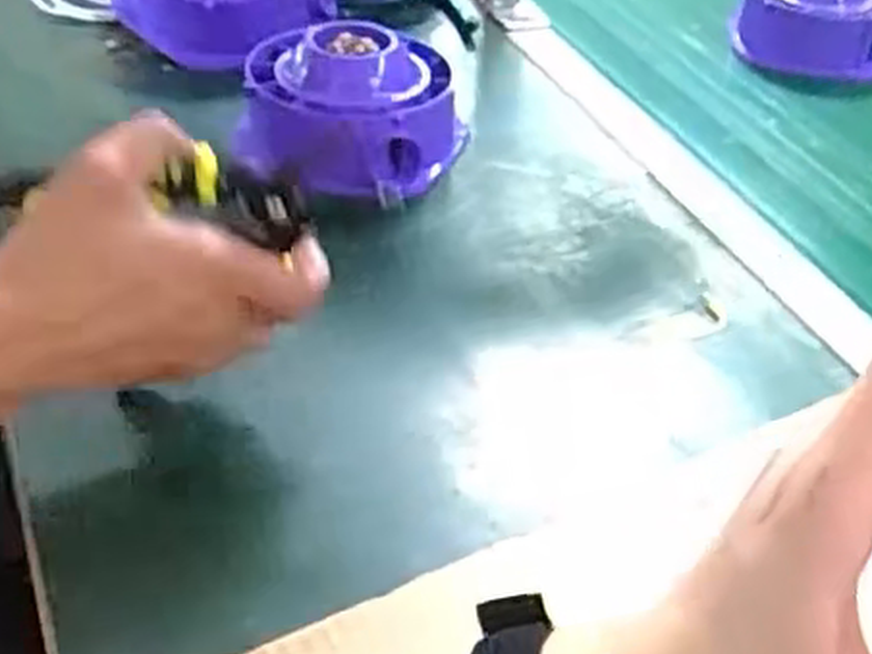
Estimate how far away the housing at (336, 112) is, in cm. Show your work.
Opposite edges: (234, 131), (467, 131)
Real size ≈ 14.5 cm
Size in pixels = 467 - 234 = 233 px
Focal length ≈ 1090 px
Distance from the camera = focal length × real size / size in pixels = 1090 × 14.5 / 233 = 67.8 cm
